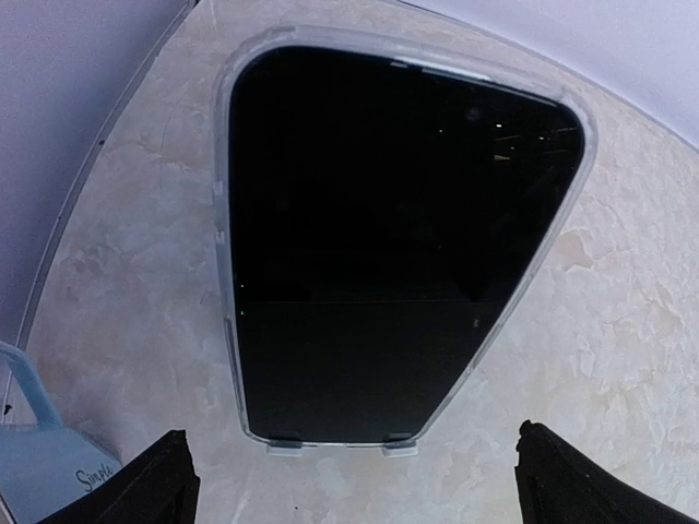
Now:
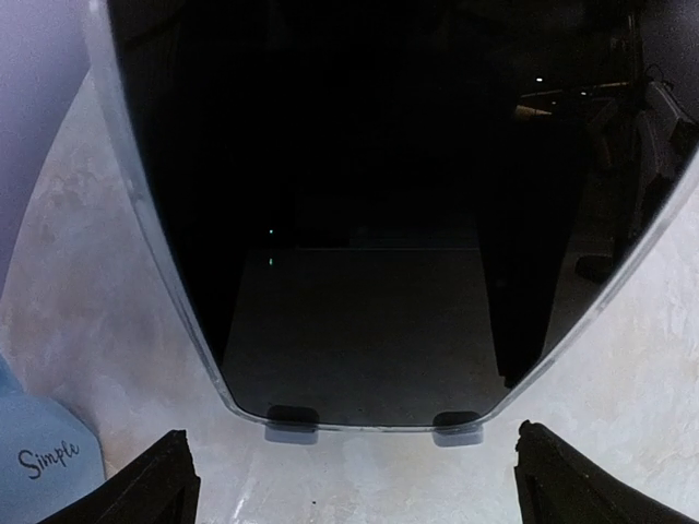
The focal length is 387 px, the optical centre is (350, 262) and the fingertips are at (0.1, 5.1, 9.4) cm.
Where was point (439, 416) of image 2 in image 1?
[387, 434]
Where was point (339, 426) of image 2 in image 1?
[316, 443]
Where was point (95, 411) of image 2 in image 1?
[117, 441]
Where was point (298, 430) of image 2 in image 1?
[289, 447]
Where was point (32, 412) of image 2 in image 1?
[76, 441]
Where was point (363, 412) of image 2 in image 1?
[334, 431]
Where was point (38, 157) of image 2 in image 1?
[56, 225]
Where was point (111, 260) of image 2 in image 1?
[131, 320]
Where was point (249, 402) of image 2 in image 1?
[259, 426]
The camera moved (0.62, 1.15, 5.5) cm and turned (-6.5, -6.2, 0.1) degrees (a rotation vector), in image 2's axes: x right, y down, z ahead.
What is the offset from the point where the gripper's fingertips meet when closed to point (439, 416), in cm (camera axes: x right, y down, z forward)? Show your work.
In image 1: (387, 434)
Lens distortion: too large to triangulate
Estimated depth ≈ 9.9 cm
Right of the camera ≈ 2.5 cm
Down from the camera ≈ 4.2 cm
From the fingertips = (right, down, depth) - fingertips = (2.5, 4.2, 9.9) - (0.1, 5.1, 9.4) = (2.4, -0.9, 0.5) cm
Between the fingers? maybe
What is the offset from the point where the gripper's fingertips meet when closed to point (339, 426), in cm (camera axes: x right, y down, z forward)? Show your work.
In image 1: (316, 443)
Lens distortion: too large to triangulate
Estimated depth ≈ 10.5 cm
Right of the camera ≈ -0.3 cm
Down from the camera ≈ 4.7 cm
From the fingertips = (right, down, depth) - fingertips = (-0.3, 4.7, 10.5) - (0.1, 5.1, 9.4) = (-0.4, -0.4, 1.1) cm
Between the fingers? maybe
